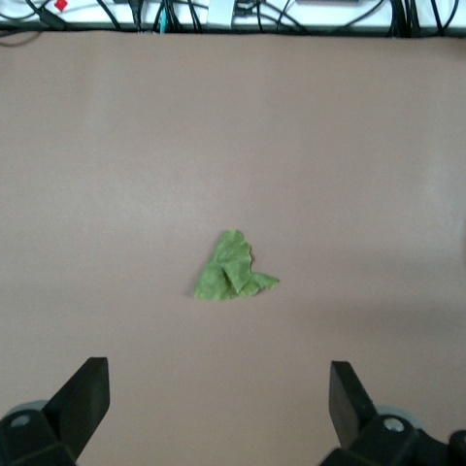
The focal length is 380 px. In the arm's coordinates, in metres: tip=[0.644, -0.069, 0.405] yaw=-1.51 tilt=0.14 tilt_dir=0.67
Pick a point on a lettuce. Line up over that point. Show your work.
Lettuce: at (233, 268)
Going straight down, the gripper lands at: (258, 284)
Gap right in the image ≈ -0.035 m
Gap up in the image ≈ 0.026 m
Image right, in the arm's axes = (cos(yaw), sin(yaw)) = (cos(-1.51), sin(-1.51)) = (0.061, -0.998)
Image up, in the arm's axes = (-sin(yaw), cos(yaw)) = (0.998, 0.061)
Move = gap right * image right + gap up * image up = -0.035 * (0.061, -0.998) + 0.026 * (0.998, 0.061) = (0.024, 0.037) m
New position = tip + move = (0.644, -0.069) + (0.024, 0.037) = (0.668, -0.032) m
Length of the move = sqrt(0.024^2 + 0.037^2) = 0.044 m
Lined up already (within 0.02 m)? 0.044 >= 0.02, so no
